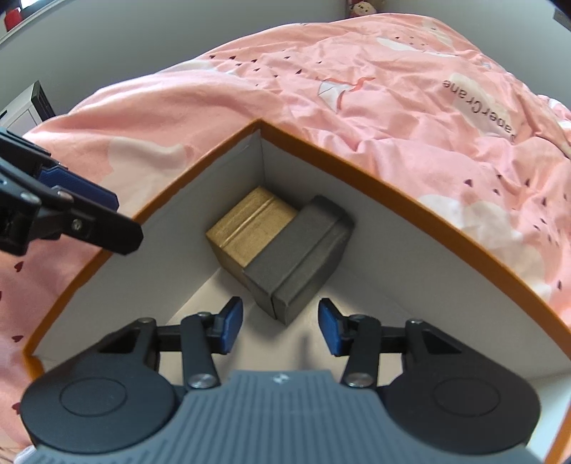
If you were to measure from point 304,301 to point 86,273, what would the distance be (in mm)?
144

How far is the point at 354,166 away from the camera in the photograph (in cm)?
14.0

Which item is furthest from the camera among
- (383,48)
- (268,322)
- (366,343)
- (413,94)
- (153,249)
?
(383,48)

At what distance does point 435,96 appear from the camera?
0.36 meters

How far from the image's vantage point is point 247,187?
197mm

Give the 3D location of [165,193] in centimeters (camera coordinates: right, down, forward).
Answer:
(-6.4, -2.5, 13.5)

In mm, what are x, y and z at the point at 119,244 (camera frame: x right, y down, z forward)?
(-76, 3, 108)

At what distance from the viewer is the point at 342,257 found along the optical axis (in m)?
0.21

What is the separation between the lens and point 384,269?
0.18m

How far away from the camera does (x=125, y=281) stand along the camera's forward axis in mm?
141

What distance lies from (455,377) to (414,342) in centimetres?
2.4

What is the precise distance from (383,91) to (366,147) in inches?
7.04

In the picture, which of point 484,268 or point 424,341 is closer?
point 424,341

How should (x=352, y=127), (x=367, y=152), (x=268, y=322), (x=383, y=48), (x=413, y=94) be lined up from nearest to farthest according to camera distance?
(x=268, y=322)
(x=367, y=152)
(x=352, y=127)
(x=413, y=94)
(x=383, y=48)

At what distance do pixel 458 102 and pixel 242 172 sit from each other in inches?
16.92

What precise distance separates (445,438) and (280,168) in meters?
0.18

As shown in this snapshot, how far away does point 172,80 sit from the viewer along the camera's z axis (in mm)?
252

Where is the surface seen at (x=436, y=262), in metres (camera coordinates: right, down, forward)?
(0.093, 0.014, 0.142)

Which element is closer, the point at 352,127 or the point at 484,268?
the point at 484,268

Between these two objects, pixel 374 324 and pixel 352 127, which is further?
pixel 352 127

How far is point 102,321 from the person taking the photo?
13.9 centimetres

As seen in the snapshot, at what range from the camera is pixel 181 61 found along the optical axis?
1.10m

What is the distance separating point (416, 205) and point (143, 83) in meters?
0.31
